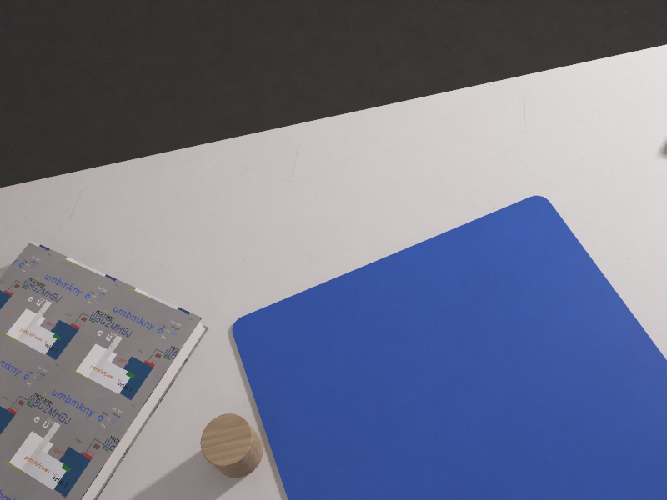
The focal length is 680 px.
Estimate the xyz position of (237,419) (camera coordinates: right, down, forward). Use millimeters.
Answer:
(-58, 102, 408)

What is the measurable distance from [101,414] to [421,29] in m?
1.514

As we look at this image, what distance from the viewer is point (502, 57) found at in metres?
1.643

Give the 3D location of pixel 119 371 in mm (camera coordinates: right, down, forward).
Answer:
(-142, 80, 450)

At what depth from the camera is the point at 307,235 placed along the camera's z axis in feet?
1.661

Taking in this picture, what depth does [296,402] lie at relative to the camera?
1.430 feet

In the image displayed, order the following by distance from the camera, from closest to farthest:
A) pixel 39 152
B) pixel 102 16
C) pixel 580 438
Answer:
pixel 580 438 → pixel 39 152 → pixel 102 16

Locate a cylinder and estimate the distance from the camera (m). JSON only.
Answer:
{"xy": [232, 445], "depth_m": 0.400}

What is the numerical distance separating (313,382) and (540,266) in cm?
17.2

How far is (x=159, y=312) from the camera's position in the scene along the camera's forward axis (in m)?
0.470

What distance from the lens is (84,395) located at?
445 millimetres

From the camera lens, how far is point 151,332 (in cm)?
46.2

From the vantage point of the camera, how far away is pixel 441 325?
1.472 feet

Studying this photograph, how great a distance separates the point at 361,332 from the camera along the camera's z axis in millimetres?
455

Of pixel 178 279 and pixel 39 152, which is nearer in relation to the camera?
pixel 178 279

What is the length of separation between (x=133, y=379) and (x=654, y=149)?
403 mm

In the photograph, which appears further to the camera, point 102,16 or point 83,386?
point 102,16

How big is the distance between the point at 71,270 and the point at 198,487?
0.627ft
